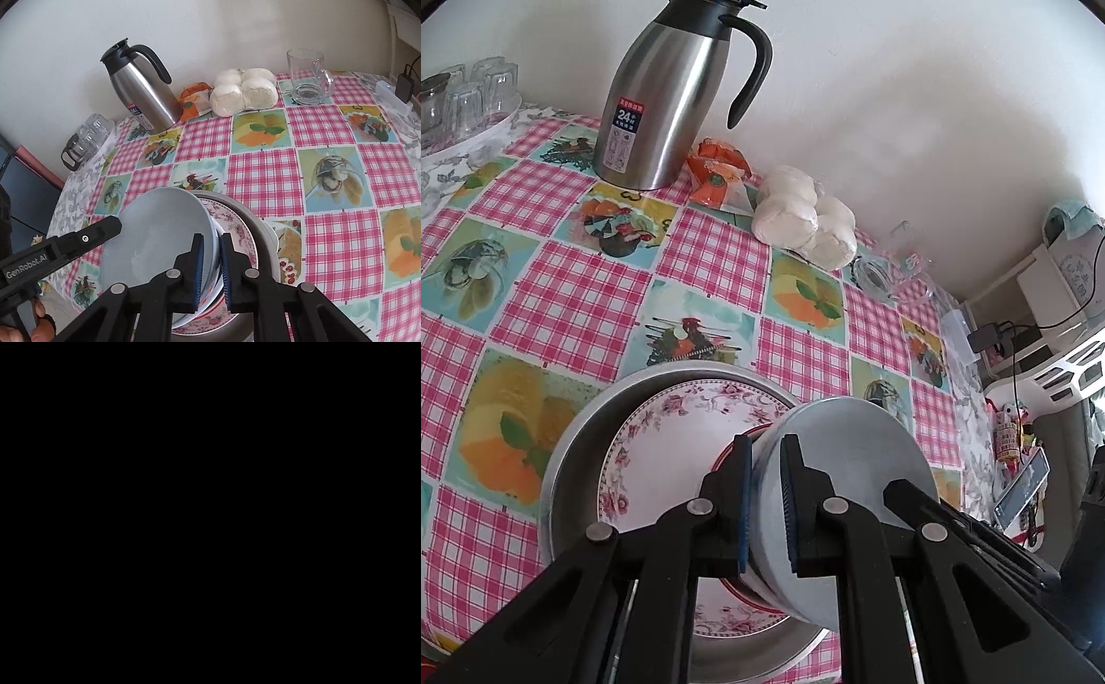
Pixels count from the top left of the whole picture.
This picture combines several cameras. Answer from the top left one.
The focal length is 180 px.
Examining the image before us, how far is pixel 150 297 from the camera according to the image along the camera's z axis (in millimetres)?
56

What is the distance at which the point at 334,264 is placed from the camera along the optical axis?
0.168 metres

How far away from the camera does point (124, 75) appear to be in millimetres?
353

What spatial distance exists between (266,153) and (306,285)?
0.880 feet

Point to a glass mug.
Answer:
(309,78)

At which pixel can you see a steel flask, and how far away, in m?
(144, 93), 0.394 m

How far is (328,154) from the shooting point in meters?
0.260

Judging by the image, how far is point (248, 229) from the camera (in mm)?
202

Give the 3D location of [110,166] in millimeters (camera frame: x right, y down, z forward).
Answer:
(-306, -19, 492)

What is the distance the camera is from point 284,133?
31.6 centimetres

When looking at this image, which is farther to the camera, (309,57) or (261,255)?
(309,57)

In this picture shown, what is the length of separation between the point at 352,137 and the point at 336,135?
3.4cm

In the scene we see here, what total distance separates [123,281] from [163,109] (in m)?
0.414

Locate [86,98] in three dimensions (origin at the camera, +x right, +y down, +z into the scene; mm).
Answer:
(-531, -334, 606)

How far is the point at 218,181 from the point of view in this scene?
0.315 metres

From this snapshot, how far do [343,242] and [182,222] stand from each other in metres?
0.211

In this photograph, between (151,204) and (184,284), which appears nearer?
(184,284)

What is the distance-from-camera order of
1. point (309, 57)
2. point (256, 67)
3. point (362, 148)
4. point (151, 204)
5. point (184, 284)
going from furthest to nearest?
point (256, 67), point (309, 57), point (362, 148), point (151, 204), point (184, 284)

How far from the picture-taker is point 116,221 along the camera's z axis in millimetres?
141

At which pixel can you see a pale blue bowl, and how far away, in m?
(159, 242), 0.141 m
